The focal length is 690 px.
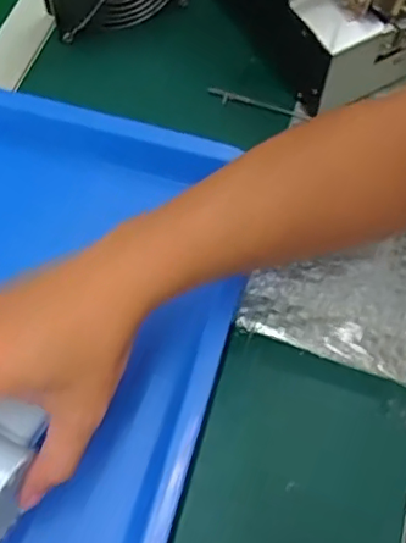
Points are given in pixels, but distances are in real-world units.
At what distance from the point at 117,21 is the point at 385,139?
28.7cm

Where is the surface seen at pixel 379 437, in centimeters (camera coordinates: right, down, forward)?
(10.7, 9.8, 43.0)

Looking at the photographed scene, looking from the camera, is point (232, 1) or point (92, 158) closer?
point (92, 158)

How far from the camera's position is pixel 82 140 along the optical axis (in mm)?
494

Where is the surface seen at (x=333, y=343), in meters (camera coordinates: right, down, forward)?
(0.084, 0.045, 0.454)

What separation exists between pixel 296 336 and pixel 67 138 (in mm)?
214

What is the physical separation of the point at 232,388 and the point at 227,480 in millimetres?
53

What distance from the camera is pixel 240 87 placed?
0.566 m

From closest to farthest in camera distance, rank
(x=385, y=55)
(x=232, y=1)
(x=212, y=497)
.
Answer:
(x=212, y=497)
(x=385, y=55)
(x=232, y=1)

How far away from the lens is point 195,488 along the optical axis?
1.371 feet

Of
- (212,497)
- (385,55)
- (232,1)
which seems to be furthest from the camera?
(232,1)

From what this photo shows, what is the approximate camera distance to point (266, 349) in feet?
1.489

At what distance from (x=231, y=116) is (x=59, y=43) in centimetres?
15.6

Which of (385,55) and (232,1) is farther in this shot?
(232,1)

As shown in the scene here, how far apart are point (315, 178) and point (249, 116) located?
213mm

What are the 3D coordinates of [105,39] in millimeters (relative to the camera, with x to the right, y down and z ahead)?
(-82, -194, 562)

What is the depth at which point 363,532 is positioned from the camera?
1.358 ft

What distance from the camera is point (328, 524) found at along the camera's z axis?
416 millimetres

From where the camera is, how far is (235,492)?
42.0 cm

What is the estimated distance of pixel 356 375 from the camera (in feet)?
1.463

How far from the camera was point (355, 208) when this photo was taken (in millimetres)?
392

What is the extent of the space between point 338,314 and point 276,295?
0.138ft
